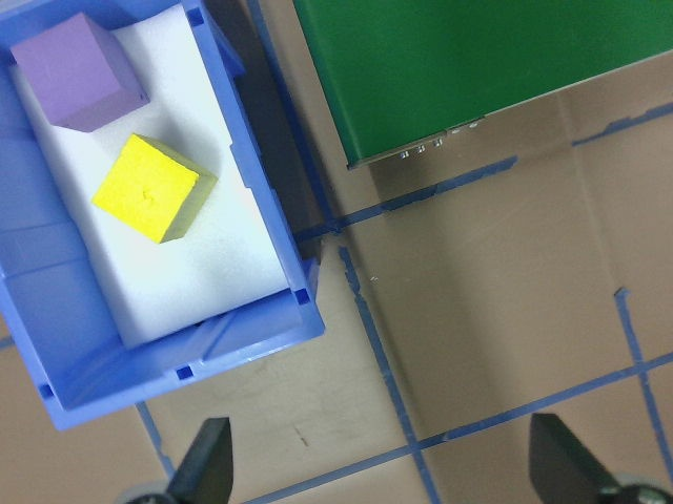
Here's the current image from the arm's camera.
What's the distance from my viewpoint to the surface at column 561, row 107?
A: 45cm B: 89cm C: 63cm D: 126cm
A
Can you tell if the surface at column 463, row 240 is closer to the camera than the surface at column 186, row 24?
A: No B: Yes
A
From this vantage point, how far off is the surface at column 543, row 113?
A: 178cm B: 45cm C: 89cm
B
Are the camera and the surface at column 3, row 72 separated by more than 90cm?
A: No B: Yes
A
